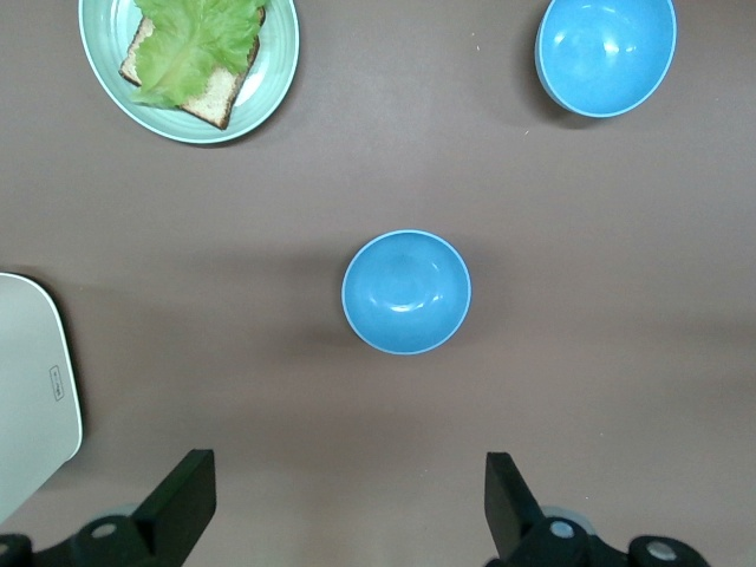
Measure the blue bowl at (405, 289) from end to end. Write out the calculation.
Real span ≈ 13.7 cm
Opposite edges: (341, 291), (470, 291)
Span in pixels = 470 − 341 = 129 px
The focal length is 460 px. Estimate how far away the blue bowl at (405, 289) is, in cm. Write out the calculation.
Depth = focal length × real span / span in pixels = 460 × 13.7 / 129 = 48.9 cm
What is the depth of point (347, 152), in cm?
48.3
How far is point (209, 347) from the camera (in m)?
0.529
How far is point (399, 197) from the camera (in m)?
0.499
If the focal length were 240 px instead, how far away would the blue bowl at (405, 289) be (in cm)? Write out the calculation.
Depth = focal length × real span / span in pixels = 240 × 13.7 / 129 = 25.5 cm
